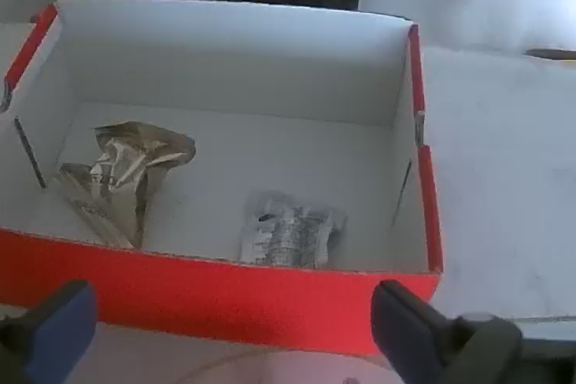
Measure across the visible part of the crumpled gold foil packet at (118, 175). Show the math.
True size ≈ 8.7 cm
Edges: (89, 226), (148, 123)
Size in the image = sqrt((148 - 89)^2 + (226 - 123)^2) = 119 px
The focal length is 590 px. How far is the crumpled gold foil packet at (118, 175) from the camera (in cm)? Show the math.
Distance = focal length * true size / size in the image = 590 * 8.7 / 119 = 43.1 cm
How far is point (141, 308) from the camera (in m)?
0.34
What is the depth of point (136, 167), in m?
0.41
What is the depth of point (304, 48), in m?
0.43
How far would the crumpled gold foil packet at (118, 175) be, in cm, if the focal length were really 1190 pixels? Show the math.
Distance = focal length * true size / size in the image = 1190 * 8.7 / 119 = 87.0 cm
